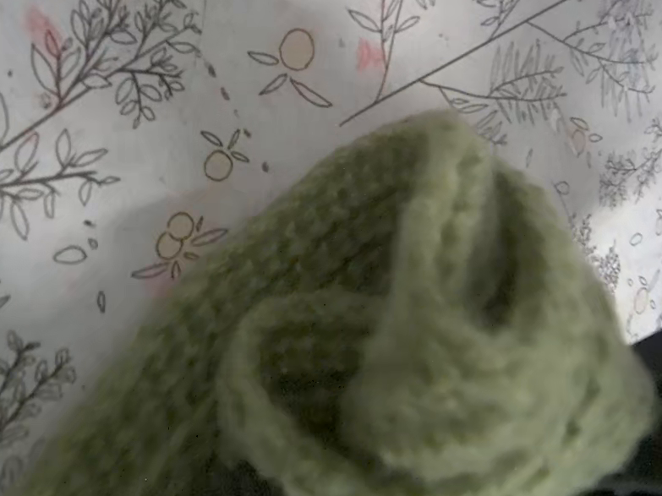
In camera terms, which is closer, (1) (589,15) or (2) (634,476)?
(2) (634,476)

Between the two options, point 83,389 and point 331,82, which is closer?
point 83,389

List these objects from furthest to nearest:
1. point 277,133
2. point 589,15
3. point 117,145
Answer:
point 589,15
point 277,133
point 117,145

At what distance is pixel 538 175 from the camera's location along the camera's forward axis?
17.4cm

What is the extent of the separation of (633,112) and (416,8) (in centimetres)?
10.5

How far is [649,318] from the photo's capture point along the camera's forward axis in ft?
0.769

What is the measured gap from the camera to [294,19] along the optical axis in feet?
0.358

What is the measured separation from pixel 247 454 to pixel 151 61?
61 mm

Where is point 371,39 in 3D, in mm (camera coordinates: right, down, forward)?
(8, -43, 123)

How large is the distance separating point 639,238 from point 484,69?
0.102 m

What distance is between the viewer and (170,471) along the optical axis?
9.3 centimetres

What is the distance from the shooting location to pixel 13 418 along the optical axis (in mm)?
90

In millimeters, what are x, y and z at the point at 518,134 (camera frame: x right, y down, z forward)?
(49, -30, 164)

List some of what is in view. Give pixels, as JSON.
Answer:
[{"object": "scarf", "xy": [420, 349]}]

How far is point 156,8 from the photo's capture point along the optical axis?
9.0cm

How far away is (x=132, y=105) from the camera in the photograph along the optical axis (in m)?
0.091

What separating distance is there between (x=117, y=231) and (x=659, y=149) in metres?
0.195

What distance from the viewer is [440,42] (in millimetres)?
138
